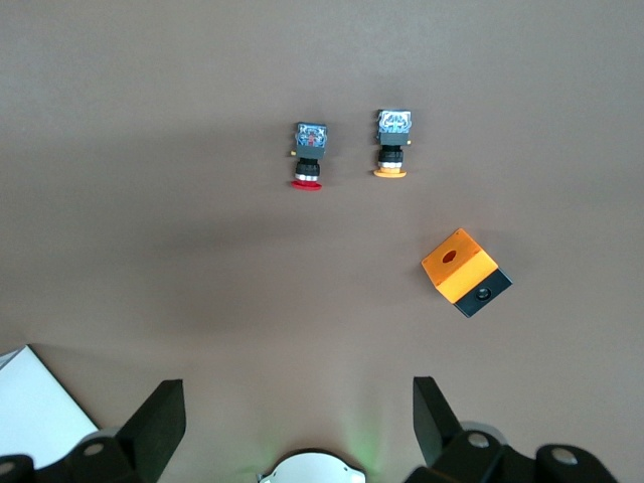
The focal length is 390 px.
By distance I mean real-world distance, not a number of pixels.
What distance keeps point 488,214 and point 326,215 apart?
21.3cm

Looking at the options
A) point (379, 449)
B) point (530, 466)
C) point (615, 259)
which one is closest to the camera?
point (530, 466)

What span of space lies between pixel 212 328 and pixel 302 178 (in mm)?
268

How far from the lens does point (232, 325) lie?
56.9 centimetres

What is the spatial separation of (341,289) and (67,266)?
37.6cm

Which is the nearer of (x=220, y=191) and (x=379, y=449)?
(x=220, y=191)

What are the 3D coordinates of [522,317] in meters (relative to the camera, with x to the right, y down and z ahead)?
(0.295, 0.111, 0.575)

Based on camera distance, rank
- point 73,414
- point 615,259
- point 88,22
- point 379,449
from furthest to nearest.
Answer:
point 379,449 > point 73,414 > point 615,259 > point 88,22

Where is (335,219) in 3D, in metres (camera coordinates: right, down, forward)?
(0.015, -0.030, 0.510)

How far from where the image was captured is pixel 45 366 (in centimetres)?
58.9

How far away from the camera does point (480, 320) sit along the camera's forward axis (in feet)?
1.887

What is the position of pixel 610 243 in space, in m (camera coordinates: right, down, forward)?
(0.393, 0.000, 0.530)

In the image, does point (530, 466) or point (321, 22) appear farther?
point (321, 22)

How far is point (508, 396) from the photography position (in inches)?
24.96

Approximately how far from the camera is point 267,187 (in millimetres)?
491

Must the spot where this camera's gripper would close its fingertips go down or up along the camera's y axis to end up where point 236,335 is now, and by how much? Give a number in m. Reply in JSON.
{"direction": "down", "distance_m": 0.077}

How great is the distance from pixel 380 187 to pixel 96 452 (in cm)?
43.2

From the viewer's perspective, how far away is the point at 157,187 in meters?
0.488

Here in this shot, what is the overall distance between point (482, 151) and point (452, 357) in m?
0.315

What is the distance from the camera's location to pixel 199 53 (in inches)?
16.93

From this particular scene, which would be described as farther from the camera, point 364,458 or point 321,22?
point 364,458

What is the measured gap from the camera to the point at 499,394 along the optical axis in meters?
0.632

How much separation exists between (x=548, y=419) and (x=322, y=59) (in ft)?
2.204

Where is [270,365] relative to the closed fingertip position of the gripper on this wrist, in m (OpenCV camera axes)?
(-0.073, 0.129, 0.436)

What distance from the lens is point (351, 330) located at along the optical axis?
0.577m

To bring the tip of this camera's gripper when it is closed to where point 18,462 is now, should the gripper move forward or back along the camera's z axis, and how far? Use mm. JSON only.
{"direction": "back", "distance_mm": 66}

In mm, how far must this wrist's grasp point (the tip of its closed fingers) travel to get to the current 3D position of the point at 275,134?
359
